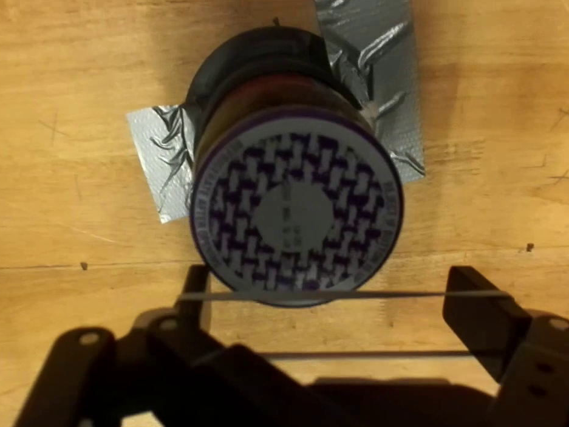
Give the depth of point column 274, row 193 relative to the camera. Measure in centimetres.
13.3 centimetres
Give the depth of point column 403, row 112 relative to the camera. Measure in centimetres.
26.2 centimetres
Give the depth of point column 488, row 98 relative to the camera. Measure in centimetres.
26.3 centimetres
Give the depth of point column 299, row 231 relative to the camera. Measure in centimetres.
13.8 centimetres
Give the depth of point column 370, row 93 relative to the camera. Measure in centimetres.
25.6 centimetres
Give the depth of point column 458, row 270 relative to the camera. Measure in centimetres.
15.8 centimetres
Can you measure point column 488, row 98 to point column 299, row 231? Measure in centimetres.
18.1 centimetres
